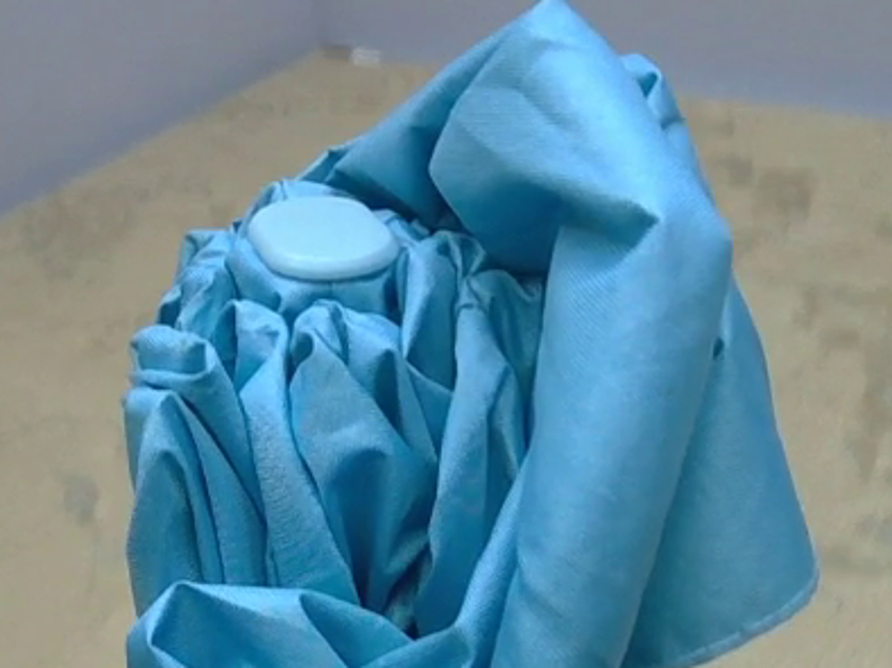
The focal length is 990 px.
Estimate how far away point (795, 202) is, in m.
0.49
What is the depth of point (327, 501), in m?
0.09
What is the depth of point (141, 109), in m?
0.72
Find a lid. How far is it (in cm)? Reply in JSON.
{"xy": [320, 238], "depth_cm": 10.5}
